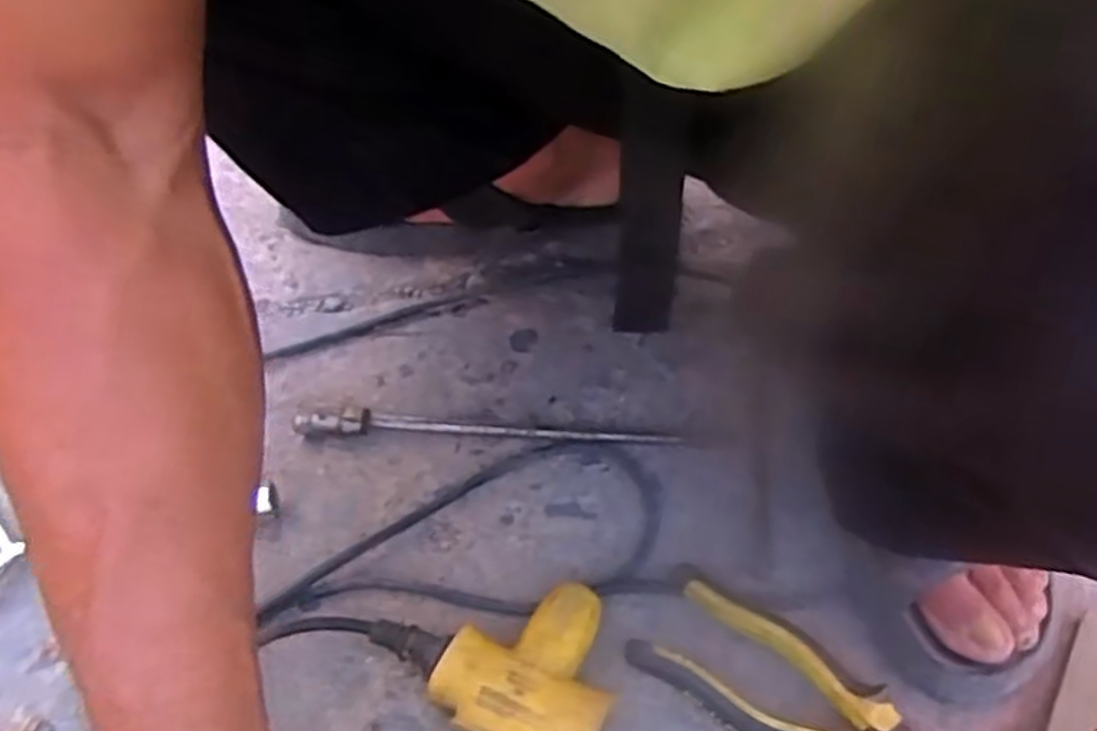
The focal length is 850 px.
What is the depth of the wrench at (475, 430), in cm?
51.4
